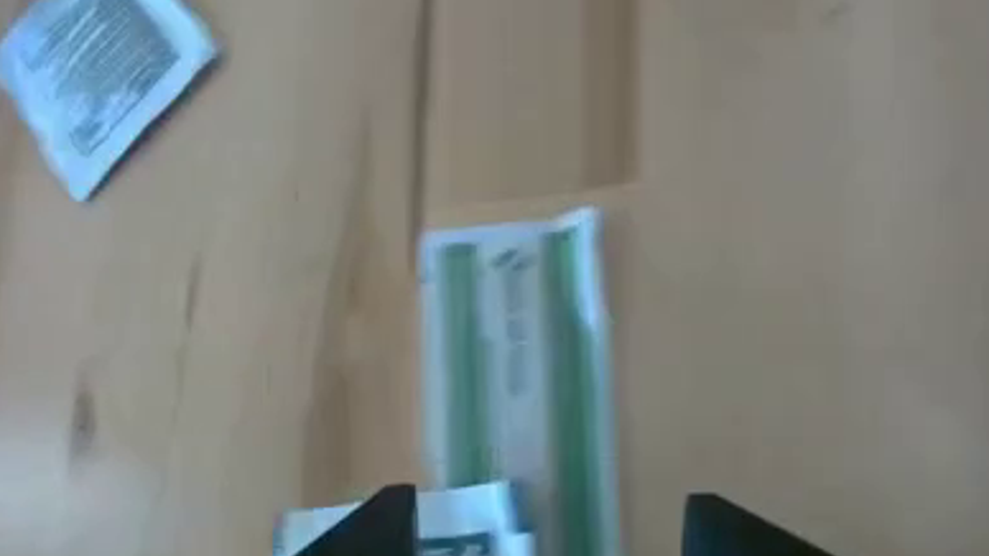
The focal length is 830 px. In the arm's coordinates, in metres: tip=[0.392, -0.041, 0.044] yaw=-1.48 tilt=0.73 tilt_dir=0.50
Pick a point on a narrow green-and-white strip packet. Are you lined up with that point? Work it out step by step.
Narrow green-and-white strip packet: pixel (513, 309)
Where the gripper would land if it went straight down: (610, 552)
Offset right in the image ≈ -0.016 m
Offset up in the image ≈ 0.046 m
Image right, in the arm's axes = (cos(yaw), sin(yaw)) = (cos(-1.48), sin(-1.48)) = (0.091, -0.996)
Image up, in the arm's axes = (-sin(yaw), cos(yaw)) = (0.996, 0.091)
Move = offset right * image right + offset up * image up = -0.016 * (0.091, -0.996) + 0.046 * (0.996, 0.091) = (0.044, 0.020) m
Target = tip + move = (0.392, -0.041) + (0.044, 0.020) = (0.436, -0.021) m
Distance to move = sqrt(0.044^2 + 0.020^2) = 0.048 m
Lined up (within 0.02 m)? 0.048 >= 0.02, so no
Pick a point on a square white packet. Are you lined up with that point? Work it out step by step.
Square white packet: pixel (100, 57)
Where the gripper would land if it went straight down: (610, 552)
Offset right in the image ≈ -0.122 m
Offset up in the image ≈ 0.127 m
Image right, in the arm's axes = (cos(yaw), sin(yaw)) = (cos(-1.48), sin(-1.48)) = (0.091, -0.996)
Image up, in the arm's axes = (-sin(yaw), cos(yaw)) = (0.996, 0.091)
Move = offset right * image right + offset up * image up = -0.122 * (0.091, -0.996) + 0.127 * (0.996, 0.091) = (0.115, 0.133) m
Target = tip + move = (0.392, -0.041) + (0.115, 0.133) = (0.507, 0.092) m
Distance to move = sqrt(0.115^2 + 0.133^2) = 0.176 m
Lined up (within 0.02 m)? 0.176 >= 0.02, so no
